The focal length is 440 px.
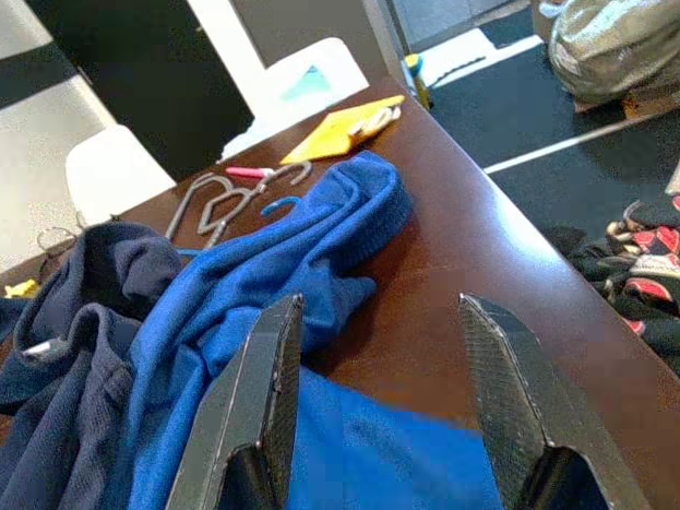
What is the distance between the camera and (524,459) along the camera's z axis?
7.3 centimetres

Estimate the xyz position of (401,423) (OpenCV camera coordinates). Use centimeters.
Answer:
(2.5, 7.0, 18.6)

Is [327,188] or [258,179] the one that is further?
[258,179]

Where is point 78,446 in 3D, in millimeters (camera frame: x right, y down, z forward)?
(-123, 89, 211)

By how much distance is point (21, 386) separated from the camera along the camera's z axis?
0.284 m

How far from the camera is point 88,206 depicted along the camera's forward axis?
138.4 centimetres

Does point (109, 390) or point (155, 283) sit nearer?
point (109, 390)

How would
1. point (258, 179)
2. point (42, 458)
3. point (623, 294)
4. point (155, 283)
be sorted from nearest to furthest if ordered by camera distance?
1. point (42, 458)
2. point (155, 283)
3. point (623, 294)
4. point (258, 179)

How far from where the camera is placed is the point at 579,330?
0.642 ft

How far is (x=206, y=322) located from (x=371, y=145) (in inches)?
12.07

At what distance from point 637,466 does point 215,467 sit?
0.474 feet

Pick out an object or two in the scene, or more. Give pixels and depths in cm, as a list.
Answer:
- glossy brown desk (419, 300): 25.3 cm

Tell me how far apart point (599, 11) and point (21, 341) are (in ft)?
5.336

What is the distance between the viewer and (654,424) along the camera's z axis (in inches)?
5.97

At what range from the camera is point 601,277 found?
448mm

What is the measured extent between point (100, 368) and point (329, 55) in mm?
941

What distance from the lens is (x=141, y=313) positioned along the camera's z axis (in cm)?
29.7

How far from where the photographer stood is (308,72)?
40.62 inches
